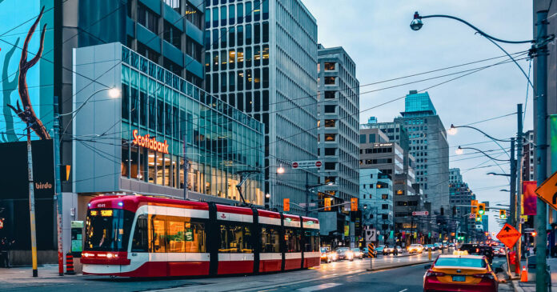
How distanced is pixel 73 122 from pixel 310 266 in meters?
19.9

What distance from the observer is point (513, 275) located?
35594mm

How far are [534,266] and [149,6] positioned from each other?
1598 inches

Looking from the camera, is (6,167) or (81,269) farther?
(6,167)

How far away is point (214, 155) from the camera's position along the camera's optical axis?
194 feet

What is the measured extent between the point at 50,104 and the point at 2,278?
19.9m

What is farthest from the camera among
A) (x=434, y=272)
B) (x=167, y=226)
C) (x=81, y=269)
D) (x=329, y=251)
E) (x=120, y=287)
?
(x=329, y=251)

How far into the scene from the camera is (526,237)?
7612 centimetres

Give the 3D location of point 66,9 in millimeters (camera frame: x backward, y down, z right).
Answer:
(-44375, -10070, -15636)

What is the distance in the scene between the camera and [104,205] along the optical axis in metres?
23.6

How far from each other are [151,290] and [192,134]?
36.0 metres

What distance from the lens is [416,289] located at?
21828 millimetres

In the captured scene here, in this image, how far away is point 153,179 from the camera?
48.4m

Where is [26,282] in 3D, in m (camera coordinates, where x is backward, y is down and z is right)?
(-22.78, 5.17, -9.54)

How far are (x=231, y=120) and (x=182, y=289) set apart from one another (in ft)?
146

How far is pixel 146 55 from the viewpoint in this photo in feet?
178

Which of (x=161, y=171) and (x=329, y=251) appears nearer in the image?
(x=161, y=171)

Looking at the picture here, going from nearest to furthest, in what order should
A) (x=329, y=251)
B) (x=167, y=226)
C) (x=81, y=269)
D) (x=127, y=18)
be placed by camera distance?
1. (x=167, y=226)
2. (x=81, y=269)
3. (x=127, y=18)
4. (x=329, y=251)

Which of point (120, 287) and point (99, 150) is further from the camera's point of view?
point (99, 150)

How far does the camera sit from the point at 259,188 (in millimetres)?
71000

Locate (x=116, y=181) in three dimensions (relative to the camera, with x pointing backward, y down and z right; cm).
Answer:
(-4300, 251, -1156)

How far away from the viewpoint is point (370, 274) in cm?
3222

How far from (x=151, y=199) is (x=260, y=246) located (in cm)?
879
